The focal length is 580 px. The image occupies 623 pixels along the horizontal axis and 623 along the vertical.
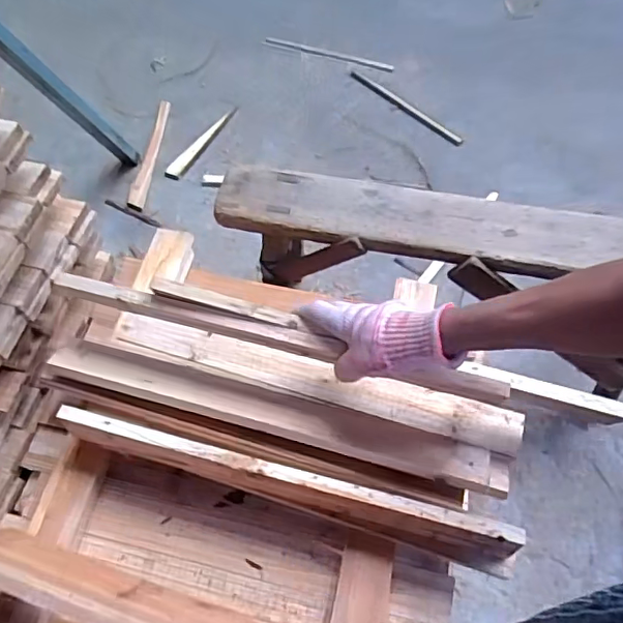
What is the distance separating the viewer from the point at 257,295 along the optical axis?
2.579ft

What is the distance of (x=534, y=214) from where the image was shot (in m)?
1.081

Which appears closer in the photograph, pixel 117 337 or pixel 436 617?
pixel 436 617

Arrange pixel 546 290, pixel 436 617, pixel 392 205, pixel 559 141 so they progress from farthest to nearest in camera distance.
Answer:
pixel 559 141 > pixel 392 205 > pixel 436 617 > pixel 546 290

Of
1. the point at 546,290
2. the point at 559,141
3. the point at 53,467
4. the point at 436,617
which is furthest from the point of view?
the point at 559,141

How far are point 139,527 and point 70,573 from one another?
13.5cm

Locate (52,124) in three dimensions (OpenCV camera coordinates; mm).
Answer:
(-805, -580, 1794)

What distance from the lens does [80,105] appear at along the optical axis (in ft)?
4.603

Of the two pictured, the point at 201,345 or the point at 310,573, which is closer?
the point at 310,573

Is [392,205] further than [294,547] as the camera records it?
Yes

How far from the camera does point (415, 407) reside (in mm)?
661

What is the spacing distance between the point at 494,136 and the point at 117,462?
4.933 feet

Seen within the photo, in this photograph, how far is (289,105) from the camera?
1.842 m

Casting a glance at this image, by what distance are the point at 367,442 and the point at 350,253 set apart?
1.794 ft

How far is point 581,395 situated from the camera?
1.841 feet

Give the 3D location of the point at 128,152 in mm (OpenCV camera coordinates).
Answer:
(-536, -467, 1696)

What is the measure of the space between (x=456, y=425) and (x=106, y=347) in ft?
1.355

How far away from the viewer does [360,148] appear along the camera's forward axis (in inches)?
68.99

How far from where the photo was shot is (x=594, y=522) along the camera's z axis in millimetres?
1203

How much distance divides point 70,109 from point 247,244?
553 mm

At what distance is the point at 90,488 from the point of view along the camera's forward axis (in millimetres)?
653

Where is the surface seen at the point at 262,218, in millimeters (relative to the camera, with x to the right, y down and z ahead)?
(-93, -176, 1095)

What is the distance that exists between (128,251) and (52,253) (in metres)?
0.958
